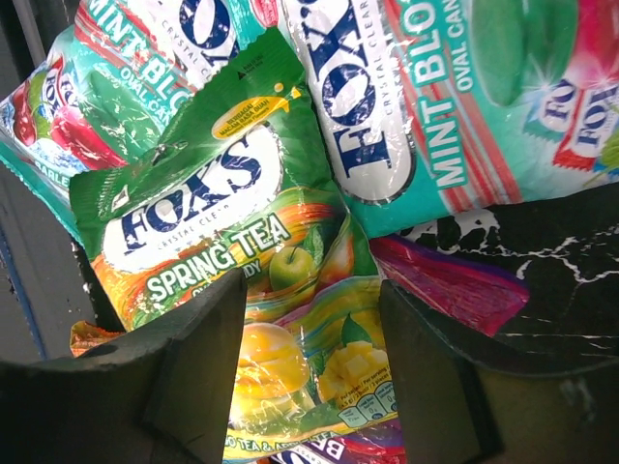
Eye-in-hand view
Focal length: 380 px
**Question:** How far is the point at (78, 210) from me, looking through this camera (mm)? Format: JSON
**Answer:** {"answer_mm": 169}

**Question:** Roughly how much farther back than the point at (547, 43) is the point at (10, 201) (mm)? Format: JSON
**Answer:** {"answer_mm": 123}

**Question:** Which has the larger distance to the camera, the point at (536, 314) or the point at (289, 384)? Format: JSON
**Answer:** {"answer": "point at (536, 314)"}

